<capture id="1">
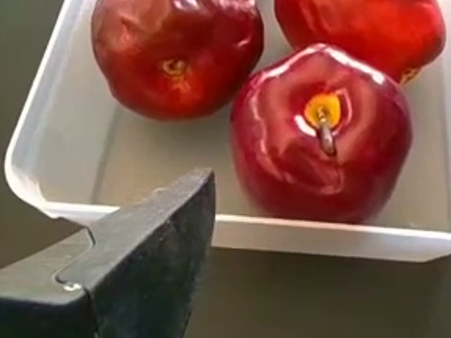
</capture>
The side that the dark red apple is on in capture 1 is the right.
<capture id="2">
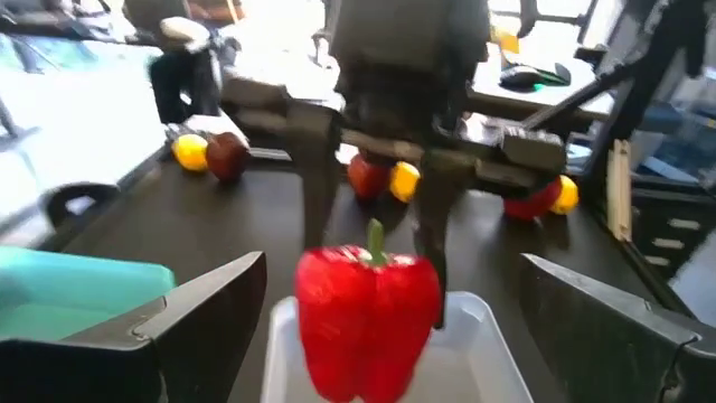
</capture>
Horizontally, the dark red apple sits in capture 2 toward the left.
